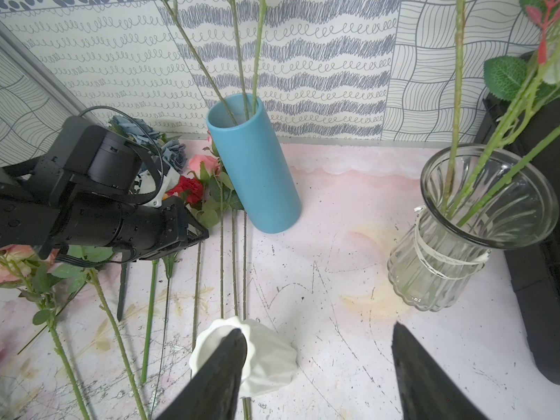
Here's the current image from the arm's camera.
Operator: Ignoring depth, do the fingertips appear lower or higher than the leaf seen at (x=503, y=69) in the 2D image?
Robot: lower
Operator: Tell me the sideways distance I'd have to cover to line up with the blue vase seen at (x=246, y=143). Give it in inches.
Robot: left 3
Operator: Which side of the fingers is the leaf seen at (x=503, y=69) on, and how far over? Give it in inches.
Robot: right 6
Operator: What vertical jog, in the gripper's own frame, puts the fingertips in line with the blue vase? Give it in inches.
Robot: up 1
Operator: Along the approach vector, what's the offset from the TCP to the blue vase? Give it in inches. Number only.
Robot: 9
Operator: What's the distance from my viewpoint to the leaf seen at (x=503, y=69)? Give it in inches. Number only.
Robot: 8
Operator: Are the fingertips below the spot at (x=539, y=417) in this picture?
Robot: no
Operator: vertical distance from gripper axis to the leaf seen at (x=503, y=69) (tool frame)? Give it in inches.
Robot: up 4
